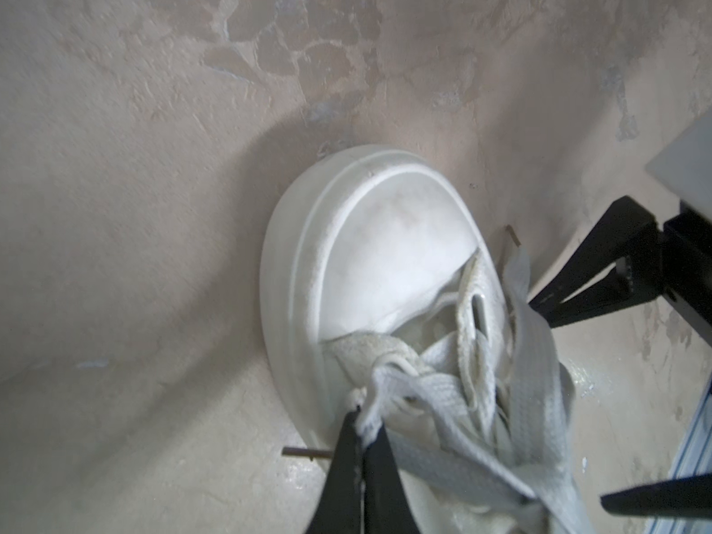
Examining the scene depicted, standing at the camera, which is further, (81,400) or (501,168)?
(501,168)

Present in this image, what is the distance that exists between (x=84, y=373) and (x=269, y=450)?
0.074 metres

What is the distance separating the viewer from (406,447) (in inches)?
3.54

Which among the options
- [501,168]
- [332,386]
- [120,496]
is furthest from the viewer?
[501,168]

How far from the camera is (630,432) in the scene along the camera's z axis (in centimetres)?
23.8

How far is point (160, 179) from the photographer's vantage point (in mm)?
116

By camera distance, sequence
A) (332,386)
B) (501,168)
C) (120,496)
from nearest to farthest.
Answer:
(332,386) → (120,496) → (501,168)

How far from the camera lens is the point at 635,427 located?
241mm

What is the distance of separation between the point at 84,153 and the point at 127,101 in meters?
0.023

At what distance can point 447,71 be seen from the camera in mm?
162

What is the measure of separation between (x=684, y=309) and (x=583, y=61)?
0.167 metres

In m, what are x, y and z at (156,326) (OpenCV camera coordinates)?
(-0.076, 0.021, 0.117)

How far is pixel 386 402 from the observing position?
9.0 cm

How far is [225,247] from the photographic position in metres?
0.125

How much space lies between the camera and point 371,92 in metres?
0.146

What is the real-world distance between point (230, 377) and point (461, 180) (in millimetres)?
149

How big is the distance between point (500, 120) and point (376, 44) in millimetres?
86

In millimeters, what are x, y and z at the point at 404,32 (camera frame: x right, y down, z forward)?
(26, -113, 152)

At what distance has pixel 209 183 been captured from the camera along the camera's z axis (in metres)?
0.122

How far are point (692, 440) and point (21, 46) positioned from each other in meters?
0.510

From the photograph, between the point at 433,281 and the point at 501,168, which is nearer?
the point at 433,281

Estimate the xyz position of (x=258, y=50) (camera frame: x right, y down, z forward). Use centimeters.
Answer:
(-4.1, -8.6, 12.6)

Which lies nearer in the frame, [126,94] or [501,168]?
[126,94]
